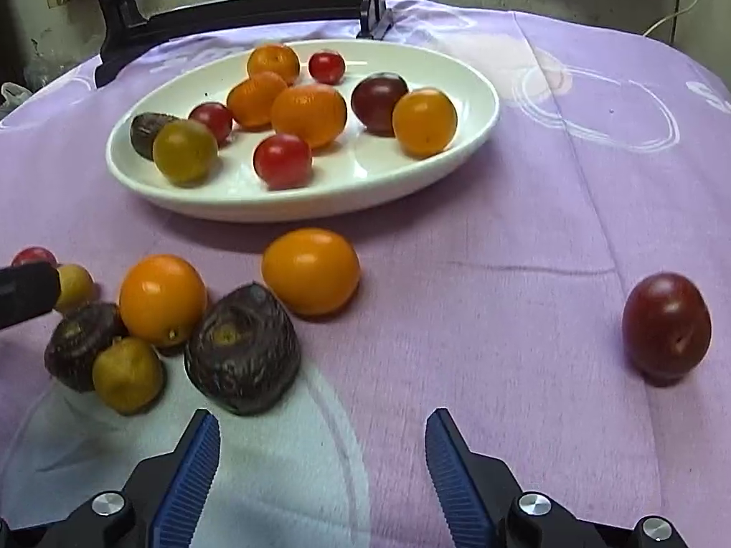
Question: Cropping in from just one edge, from which edge, bottom or top, would the red tomato at (283, 159) survive longer than the orange at (311, 269)?
Answer: bottom

Question: To slip past the dark fruit at (243, 353) without contact, should the gripper travel along the right or left part of the frame?
Answer: right

